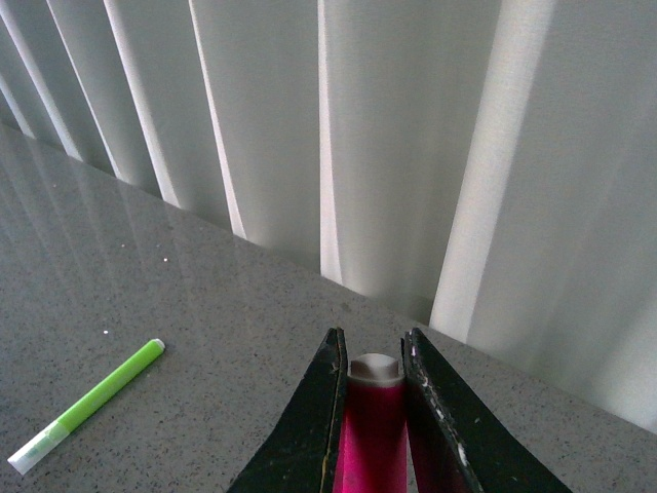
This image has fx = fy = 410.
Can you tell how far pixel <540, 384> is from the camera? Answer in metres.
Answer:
0.357 metres, roughly.
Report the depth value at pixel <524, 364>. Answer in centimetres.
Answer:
40.2 centimetres.
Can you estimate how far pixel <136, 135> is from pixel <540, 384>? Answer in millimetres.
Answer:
Roughly 608 millimetres in a straight line.
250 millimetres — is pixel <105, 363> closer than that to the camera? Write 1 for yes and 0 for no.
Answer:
0
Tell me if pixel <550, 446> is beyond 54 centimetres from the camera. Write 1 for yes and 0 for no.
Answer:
0
